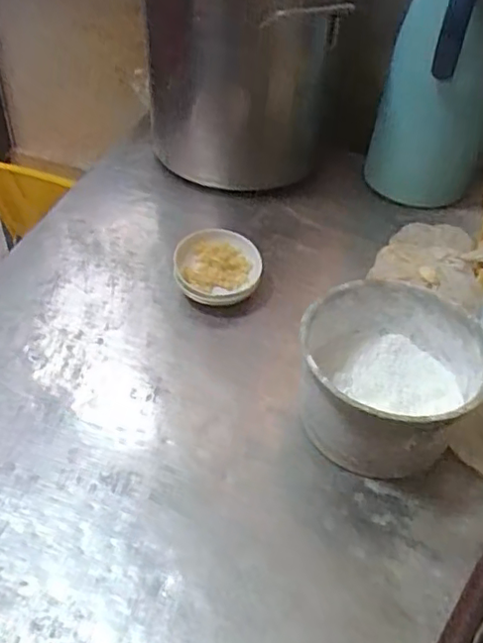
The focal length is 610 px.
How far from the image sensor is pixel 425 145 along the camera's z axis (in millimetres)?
1173

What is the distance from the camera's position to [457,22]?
81.6 centimetres

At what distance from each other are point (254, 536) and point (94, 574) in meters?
0.123

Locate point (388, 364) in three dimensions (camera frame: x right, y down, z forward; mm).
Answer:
(137, 40, 567)

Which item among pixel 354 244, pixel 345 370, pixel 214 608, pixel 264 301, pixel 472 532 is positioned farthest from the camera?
pixel 354 244

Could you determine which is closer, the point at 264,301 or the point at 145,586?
the point at 145,586

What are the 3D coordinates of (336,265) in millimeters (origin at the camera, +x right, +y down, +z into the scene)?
(110, -65, 709)

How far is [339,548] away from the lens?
18.38 inches

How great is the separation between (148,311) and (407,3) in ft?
1.806

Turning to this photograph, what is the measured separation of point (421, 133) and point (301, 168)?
0.452 m

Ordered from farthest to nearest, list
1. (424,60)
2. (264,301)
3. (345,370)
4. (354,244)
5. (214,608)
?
(424,60), (354,244), (264,301), (345,370), (214,608)

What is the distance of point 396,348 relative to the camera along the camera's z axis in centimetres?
57.6

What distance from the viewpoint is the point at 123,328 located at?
2.023 feet

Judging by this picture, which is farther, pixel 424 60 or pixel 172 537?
pixel 424 60

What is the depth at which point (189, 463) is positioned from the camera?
1.681 feet

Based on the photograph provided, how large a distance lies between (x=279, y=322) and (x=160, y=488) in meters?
0.224

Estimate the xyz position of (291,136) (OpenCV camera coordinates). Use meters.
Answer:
(0.064, -0.240, 0.799)

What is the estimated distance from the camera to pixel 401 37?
0.927m

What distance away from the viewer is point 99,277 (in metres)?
0.660

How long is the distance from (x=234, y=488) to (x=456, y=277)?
0.333m

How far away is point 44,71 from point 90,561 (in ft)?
2.815

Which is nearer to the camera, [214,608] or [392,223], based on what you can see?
[214,608]

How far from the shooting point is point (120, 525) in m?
0.470
